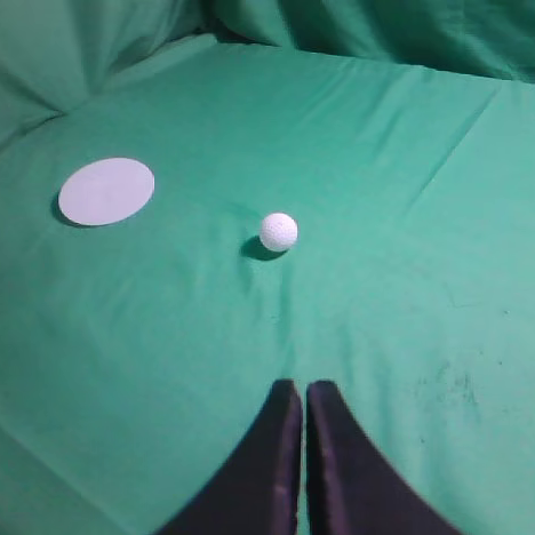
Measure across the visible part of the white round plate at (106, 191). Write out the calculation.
Physical size ≈ 12.0 cm
Edge pixels: (59, 207), (153, 176)
Apparent size = √((153 − 59)² + (207 − 176)²) = 99 px
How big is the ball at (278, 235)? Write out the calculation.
Physical size ≈ 4.0 cm
Edge pixels: (278, 213), (278, 252)
Apparent size = 252 − 213 = 39 px
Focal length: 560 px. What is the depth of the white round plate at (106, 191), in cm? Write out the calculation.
Distance from the camera = focal length × physical size / apparent size = 560 × 12.0 / 99 = 67.9 cm
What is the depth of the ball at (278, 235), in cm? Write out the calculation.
Distance from the camera = focal length × physical size / apparent size = 560 × 4.0 / 39 = 57.4 cm
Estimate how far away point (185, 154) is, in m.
0.757
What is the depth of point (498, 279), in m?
0.509
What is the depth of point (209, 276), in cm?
58.0
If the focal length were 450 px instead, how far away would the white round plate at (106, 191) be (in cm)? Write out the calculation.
Distance from the camera = focal length × physical size / apparent size = 450 × 12.0 / 99 = 54.5 cm
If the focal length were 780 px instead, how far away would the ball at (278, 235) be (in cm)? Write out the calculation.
Distance from the camera = focal length × physical size / apparent size = 780 × 4.0 / 39 = 80.0 cm
